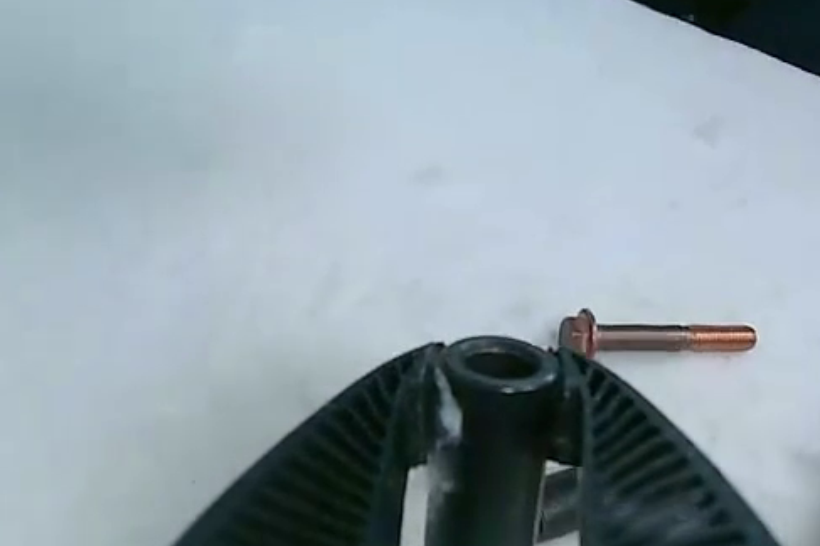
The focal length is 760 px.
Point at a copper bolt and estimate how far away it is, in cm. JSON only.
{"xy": [581, 334], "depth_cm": 25.8}
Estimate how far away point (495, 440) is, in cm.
11.0
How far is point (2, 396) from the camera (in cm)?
23.6
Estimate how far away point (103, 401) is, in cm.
23.9
